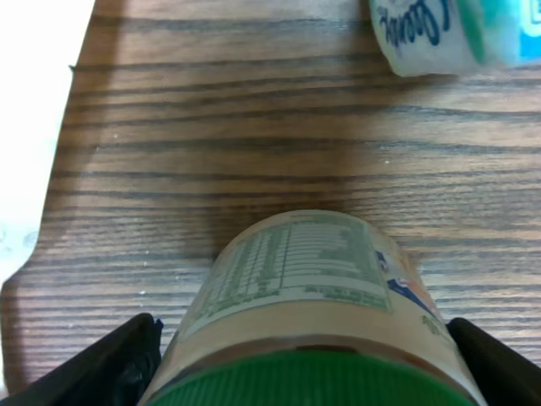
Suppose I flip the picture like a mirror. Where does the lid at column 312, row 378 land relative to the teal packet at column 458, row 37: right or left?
right

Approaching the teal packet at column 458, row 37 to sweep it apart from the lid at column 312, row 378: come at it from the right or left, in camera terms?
left

